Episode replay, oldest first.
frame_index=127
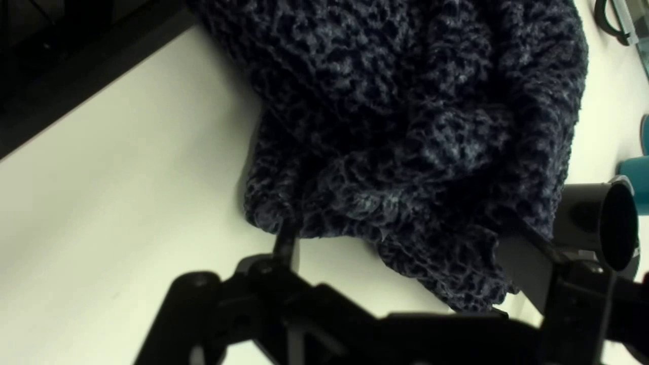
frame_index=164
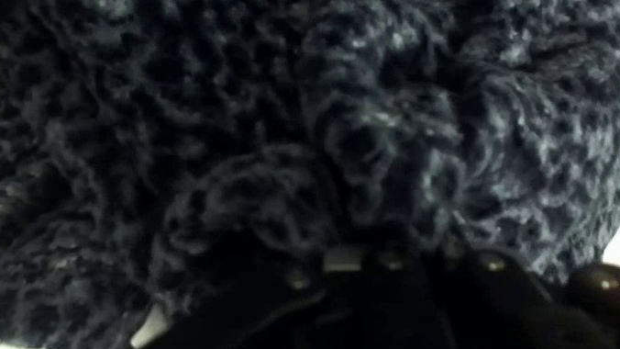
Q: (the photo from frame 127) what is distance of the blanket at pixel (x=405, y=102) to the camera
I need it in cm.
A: 23.4 centimetres
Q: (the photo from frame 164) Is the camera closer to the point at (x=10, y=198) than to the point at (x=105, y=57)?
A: no
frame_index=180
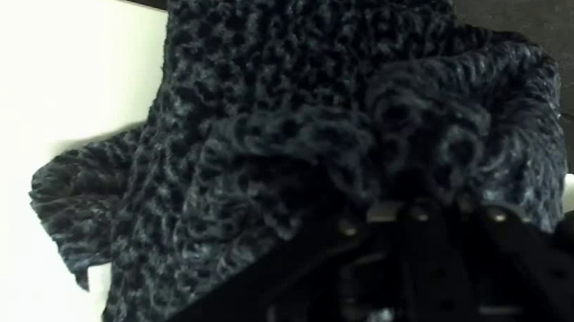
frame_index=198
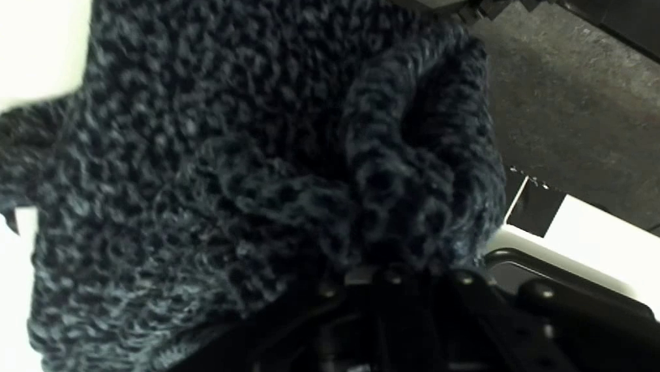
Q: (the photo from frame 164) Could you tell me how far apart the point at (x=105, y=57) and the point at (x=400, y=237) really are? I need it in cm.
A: 10.4 centimetres
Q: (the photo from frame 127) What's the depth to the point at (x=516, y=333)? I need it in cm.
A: 9.0 centimetres
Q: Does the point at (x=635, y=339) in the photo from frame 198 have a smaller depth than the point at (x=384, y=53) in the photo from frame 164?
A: yes
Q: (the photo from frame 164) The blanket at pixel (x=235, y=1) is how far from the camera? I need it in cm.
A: 20.1 centimetres
